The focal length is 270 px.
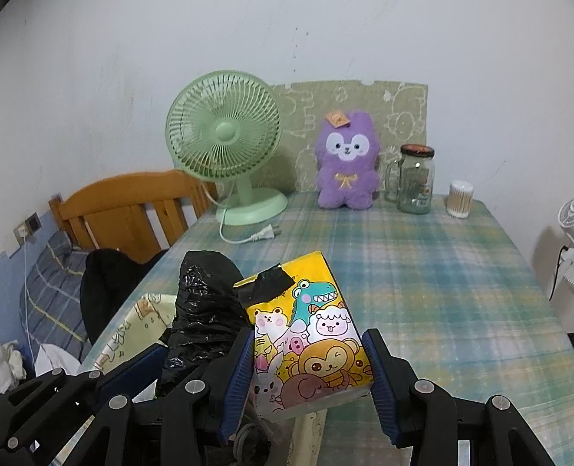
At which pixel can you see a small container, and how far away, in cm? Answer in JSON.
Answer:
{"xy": [459, 199], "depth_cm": 48.3}

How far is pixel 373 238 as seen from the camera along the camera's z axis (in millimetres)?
466

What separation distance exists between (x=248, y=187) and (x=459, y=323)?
50.0cm

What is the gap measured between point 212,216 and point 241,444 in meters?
0.545

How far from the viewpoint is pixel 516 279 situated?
31.2 centimetres

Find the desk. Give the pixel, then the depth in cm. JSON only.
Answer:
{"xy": [442, 282], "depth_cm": 34.1}

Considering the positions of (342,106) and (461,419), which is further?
(342,106)

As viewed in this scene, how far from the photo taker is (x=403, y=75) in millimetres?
490

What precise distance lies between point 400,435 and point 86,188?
45.89 inches

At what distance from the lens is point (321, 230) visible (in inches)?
20.10

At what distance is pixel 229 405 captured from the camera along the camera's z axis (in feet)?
0.232

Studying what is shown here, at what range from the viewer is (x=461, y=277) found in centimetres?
34.3

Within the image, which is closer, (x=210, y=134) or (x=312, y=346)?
(x=312, y=346)

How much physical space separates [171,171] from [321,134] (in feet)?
1.455

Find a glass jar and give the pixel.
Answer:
(416, 182)

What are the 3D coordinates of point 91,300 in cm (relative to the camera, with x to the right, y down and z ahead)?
(-62.7, 18.6, 66.4)

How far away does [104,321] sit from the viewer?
642 mm

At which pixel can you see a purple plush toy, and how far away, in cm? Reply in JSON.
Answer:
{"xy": [348, 165], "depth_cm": 53.5}

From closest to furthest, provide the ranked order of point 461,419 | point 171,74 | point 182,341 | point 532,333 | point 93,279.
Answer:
1. point 461,419
2. point 182,341
3. point 532,333
4. point 171,74
5. point 93,279

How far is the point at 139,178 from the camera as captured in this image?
2.472 feet

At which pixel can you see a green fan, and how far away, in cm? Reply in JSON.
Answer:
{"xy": [225, 143], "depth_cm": 44.8}

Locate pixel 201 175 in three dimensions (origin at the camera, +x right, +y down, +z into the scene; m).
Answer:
(-0.165, -0.113, 0.492)
